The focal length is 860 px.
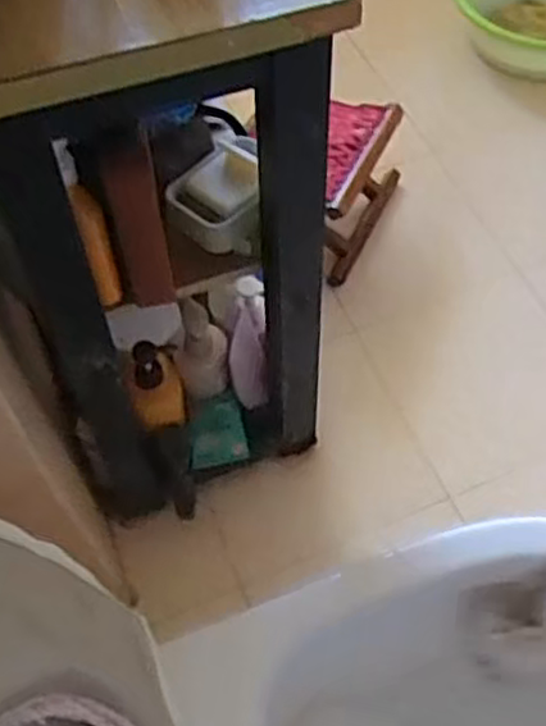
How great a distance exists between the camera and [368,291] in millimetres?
1306

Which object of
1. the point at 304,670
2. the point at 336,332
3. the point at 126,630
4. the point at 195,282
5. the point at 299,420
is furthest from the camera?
the point at 336,332

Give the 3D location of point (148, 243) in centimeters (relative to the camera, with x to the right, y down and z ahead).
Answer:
(-11.6, -11.3, 81.7)

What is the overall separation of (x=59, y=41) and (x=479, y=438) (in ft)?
2.728

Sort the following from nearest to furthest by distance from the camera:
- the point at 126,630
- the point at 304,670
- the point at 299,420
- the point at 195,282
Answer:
the point at 126,630, the point at 304,670, the point at 195,282, the point at 299,420

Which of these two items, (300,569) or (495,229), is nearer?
(300,569)

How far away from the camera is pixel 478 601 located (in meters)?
0.731

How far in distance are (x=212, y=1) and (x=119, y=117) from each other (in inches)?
5.93

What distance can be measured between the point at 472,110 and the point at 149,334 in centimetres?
74.8

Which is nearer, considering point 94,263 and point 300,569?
point 94,263

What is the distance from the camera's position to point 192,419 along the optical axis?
110.5 cm

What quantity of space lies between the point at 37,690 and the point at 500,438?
89.8cm

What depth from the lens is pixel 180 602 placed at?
1081mm

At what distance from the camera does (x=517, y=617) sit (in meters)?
0.727

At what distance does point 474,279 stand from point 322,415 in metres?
0.337

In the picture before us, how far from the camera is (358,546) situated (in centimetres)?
111.2

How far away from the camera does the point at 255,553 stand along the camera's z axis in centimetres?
112.7

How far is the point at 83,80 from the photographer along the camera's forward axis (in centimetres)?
56.1

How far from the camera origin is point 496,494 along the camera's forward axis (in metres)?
1.156

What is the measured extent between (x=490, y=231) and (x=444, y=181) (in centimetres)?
11.9

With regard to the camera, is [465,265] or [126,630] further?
[465,265]

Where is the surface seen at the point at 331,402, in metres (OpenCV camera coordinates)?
(0.084, 0.054, 1.220)

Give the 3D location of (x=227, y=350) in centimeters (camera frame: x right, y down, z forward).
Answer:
(-5.5, -1.8, 108.7)
